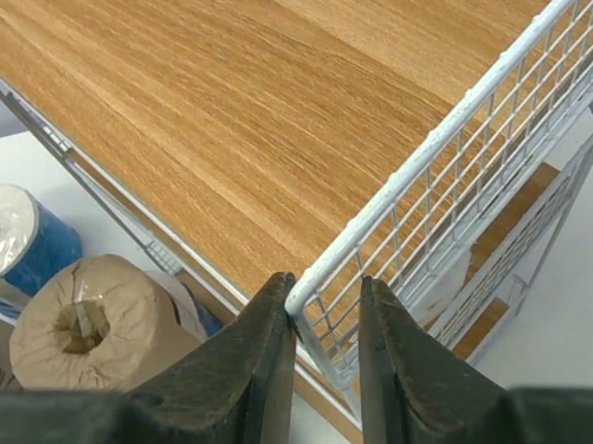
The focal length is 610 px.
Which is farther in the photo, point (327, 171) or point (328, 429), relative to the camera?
point (328, 429)

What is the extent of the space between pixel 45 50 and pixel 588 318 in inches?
20.36

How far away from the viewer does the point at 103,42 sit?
246 mm

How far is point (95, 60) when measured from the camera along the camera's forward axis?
242 millimetres

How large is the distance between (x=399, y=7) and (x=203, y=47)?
7.7cm

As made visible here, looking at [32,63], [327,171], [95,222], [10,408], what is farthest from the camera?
[95,222]

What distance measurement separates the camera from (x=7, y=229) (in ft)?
1.977

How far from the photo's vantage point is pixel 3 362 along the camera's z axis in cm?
54.9

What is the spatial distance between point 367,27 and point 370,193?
7.2 centimetres

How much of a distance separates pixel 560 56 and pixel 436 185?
0.206 ft

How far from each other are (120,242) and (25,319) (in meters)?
0.275

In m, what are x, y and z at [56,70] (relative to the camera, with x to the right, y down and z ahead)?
(-0.095, -0.060, 0.244)

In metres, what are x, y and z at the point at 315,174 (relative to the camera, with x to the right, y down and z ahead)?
(0.007, -0.016, 0.205)

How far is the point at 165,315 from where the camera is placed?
1.378ft

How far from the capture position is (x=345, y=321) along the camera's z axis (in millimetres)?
166

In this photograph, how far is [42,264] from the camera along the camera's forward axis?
0.615 meters

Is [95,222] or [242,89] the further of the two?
[95,222]

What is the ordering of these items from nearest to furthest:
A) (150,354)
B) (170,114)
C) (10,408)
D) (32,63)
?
(10,408)
(170,114)
(32,63)
(150,354)

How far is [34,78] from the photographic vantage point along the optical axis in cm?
24.4

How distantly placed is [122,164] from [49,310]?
0.792 ft

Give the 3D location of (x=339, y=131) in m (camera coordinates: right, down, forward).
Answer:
(0.015, -0.032, 0.211)

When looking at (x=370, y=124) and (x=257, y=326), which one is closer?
(x=257, y=326)

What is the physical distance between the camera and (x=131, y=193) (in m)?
0.214
